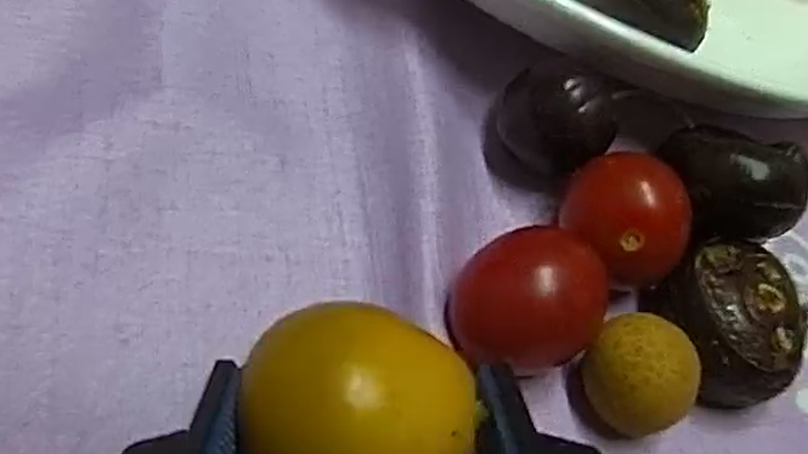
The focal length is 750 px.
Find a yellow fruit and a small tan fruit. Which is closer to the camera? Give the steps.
Yellow fruit: pixel (360, 444), depth ≈ 9.7 cm
Small tan fruit: pixel (642, 390), depth ≈ 13.4 cm
Compare the depths: 9.7 < 13.4
Closer: yellow fruit
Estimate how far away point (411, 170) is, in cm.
16.9
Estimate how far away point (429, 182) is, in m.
0.17
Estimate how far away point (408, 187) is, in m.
0.17
